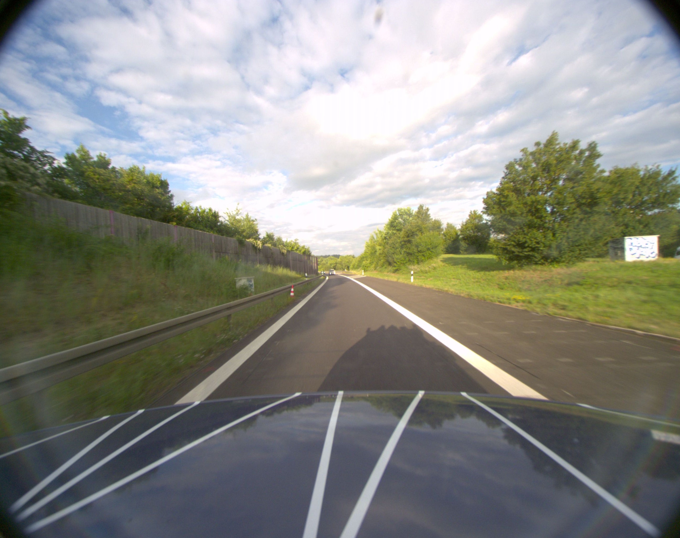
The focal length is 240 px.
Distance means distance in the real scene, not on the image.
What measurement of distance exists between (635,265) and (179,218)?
28.2 metres

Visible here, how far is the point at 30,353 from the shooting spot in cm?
444

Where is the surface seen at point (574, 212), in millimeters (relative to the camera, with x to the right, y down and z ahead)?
(11434, -2883, 11727)

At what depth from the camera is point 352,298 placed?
43.3ft

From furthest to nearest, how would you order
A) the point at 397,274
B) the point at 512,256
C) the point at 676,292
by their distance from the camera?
the point at 397,274 > the point at 512,256 > the point at 676,292

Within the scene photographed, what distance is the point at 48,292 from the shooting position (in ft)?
19.4

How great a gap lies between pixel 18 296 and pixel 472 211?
49.9 meters

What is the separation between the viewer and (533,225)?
43.5 ft

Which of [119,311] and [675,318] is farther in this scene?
[119,311]

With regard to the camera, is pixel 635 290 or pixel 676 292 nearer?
pixel 676 292

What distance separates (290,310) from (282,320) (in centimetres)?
211

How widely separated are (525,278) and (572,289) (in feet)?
10.6

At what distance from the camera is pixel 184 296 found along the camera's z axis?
9569 millimetres

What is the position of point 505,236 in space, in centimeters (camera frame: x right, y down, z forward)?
(1089, -233, 1586)

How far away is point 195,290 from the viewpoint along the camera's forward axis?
10.4m

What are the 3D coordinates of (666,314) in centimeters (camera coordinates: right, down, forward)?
(779, 102, 572)

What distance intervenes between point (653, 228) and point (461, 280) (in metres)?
13.5

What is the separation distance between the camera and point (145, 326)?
653 centimetres

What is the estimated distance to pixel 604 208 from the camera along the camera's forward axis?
11.6 metres

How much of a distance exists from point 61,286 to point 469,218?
48616 millimetres

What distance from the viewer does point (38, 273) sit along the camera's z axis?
237 inches

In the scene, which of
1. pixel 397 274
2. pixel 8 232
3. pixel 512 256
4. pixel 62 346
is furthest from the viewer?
pixel 397 274

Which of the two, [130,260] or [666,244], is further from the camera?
[666,244]
